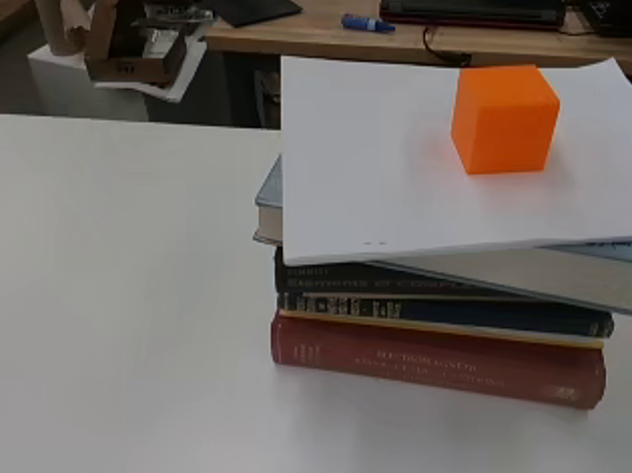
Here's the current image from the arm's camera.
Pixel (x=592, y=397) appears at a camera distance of 0.429 m.
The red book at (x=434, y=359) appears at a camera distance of 0.438 m.
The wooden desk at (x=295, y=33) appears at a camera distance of 1.254 m.
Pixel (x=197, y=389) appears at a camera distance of 0.476 m.
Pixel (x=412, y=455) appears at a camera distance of 0.424 m.
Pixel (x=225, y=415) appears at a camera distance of 0.457 m.
